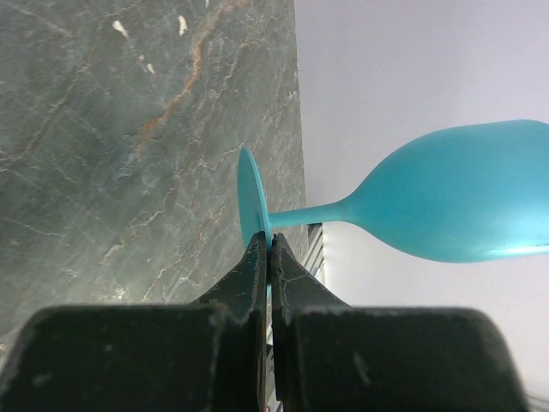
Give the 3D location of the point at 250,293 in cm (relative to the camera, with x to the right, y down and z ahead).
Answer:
(-0.6, 2.2, 8.5)

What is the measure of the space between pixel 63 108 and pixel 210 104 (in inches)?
4.20

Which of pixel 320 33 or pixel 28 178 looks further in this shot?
pixel 320 33

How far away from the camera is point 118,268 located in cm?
17.6

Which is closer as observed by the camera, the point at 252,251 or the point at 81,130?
the point at 252,251

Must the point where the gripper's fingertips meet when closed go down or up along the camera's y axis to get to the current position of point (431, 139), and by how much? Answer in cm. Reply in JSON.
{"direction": "up", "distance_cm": 4.6}

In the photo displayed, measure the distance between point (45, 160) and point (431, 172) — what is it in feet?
0.51

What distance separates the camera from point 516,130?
5.23 inches

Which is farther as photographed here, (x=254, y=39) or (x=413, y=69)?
(x=413, y=69)

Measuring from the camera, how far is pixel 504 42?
322 mm

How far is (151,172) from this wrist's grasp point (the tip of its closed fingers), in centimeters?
8.6

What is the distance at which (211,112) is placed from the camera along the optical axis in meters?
0.23

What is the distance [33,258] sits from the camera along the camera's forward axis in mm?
134

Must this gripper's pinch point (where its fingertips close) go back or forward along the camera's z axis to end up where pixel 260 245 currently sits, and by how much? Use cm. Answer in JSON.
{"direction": "back", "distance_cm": 2.2}

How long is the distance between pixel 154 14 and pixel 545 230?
20.4cm

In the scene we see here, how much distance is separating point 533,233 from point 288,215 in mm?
94

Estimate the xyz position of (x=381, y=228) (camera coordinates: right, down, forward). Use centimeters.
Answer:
(4.6, 0.9, 14.4)

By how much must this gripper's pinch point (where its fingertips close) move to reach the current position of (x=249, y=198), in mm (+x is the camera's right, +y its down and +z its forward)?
(-10, -21, 13)

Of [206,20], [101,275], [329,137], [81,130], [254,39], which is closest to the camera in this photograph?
[81,130]

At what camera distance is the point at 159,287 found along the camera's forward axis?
208 mm

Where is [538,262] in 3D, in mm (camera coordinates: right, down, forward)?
(342, 71, 429)

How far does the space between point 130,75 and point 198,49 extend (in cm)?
6.0

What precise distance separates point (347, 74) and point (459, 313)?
0.40 m

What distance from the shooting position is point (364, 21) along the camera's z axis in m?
0.36

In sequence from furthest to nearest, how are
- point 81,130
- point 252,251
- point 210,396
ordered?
point 81,130 → point 252,251 → point 210,396

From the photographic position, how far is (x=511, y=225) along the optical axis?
0.404ft

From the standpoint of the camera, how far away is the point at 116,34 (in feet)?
0.51
